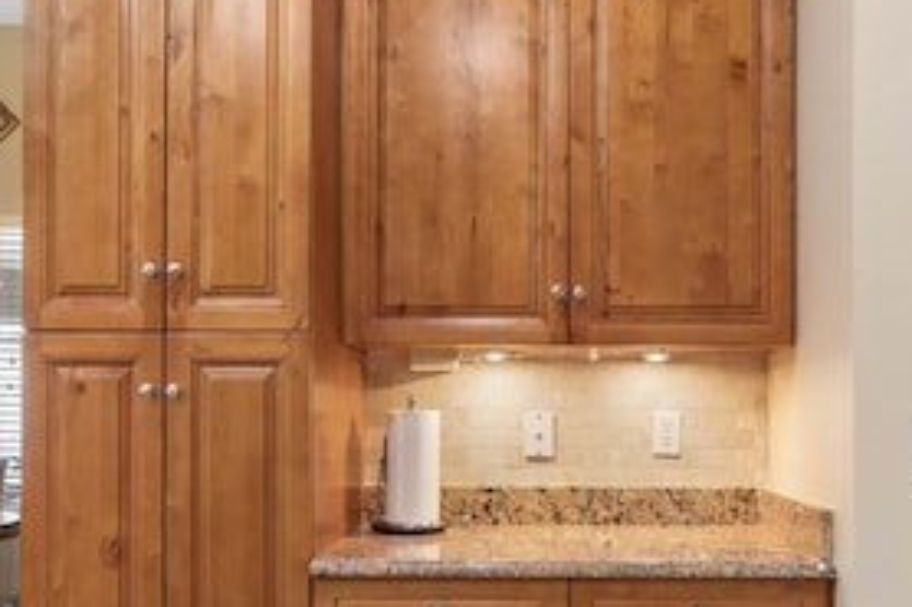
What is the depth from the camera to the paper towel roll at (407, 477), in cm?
281.2
